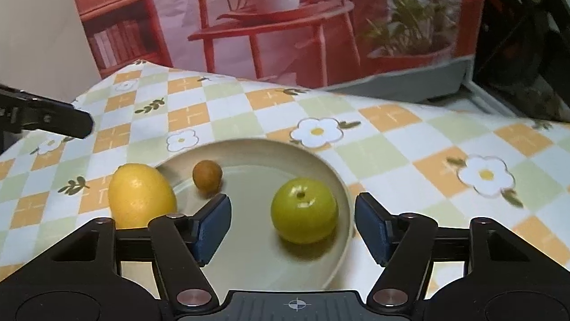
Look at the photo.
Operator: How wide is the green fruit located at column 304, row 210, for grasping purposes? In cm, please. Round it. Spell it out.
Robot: Five centimetres
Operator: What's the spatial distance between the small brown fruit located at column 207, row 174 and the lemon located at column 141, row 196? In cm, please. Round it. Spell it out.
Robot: Seven centimetres
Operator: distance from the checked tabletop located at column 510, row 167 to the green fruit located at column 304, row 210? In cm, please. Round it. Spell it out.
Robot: Twenty centimetres
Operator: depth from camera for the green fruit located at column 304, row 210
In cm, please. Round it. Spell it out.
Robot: Twenty-two centimetres
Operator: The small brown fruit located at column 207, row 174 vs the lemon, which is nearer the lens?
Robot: The lemon
